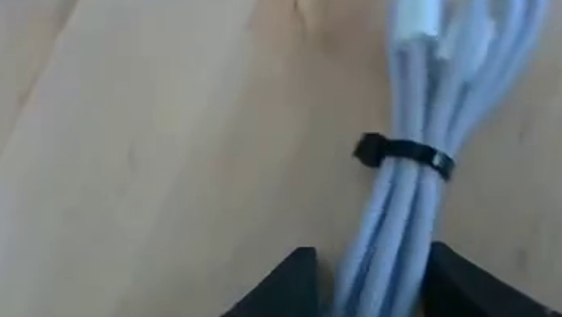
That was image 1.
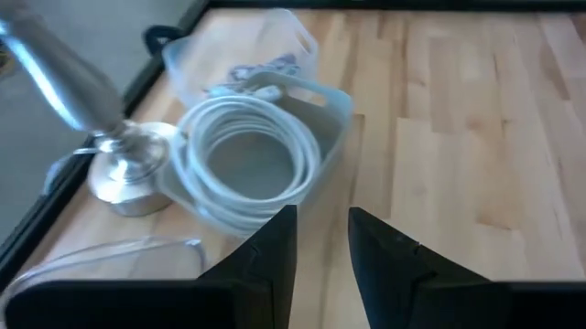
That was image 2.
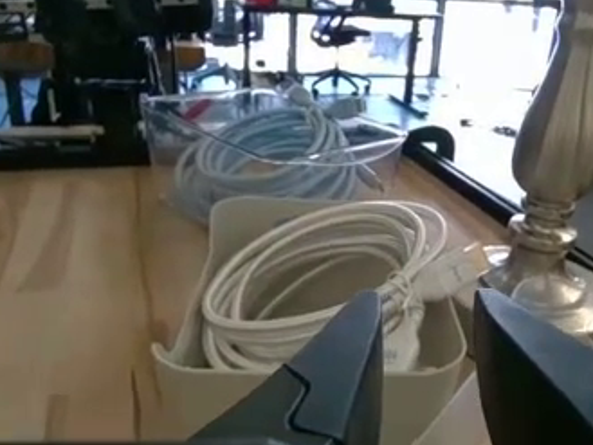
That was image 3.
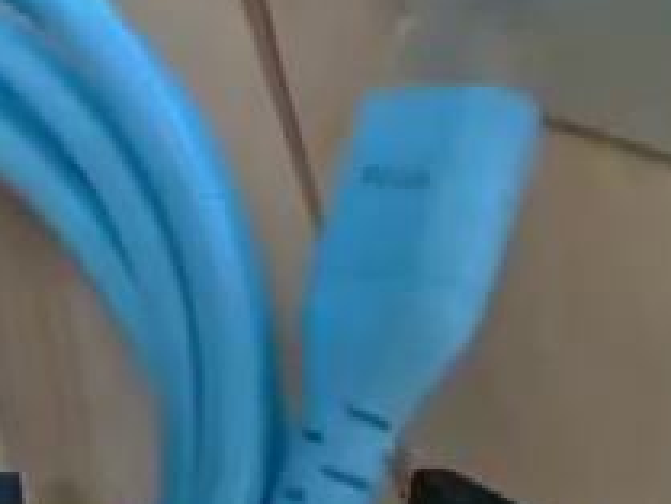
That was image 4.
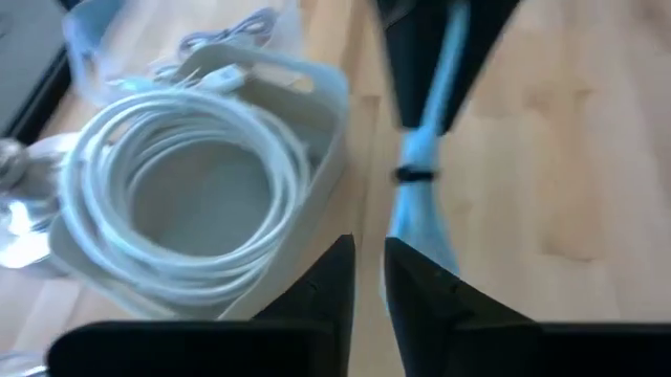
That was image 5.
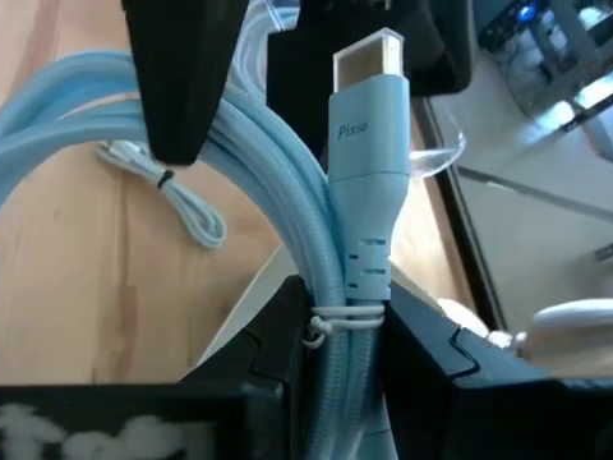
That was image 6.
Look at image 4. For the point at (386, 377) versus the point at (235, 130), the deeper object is the point at (235, 130).
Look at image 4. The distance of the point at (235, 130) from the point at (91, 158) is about 26 mm.
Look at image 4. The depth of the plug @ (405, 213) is 106 mm.
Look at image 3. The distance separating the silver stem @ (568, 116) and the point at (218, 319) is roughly 239 mm.
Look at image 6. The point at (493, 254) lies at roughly 2065 mm from the camera.
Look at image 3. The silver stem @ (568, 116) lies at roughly 342 mm from the camera.
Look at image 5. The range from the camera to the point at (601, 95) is 297 mm.
